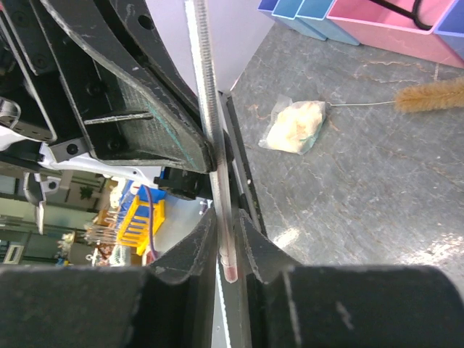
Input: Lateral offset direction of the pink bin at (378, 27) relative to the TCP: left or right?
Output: right
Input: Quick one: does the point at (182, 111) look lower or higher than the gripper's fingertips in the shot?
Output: higher
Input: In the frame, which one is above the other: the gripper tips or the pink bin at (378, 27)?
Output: the pink bin at (378, 27)
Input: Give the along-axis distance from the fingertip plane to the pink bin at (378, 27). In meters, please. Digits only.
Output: 0.206
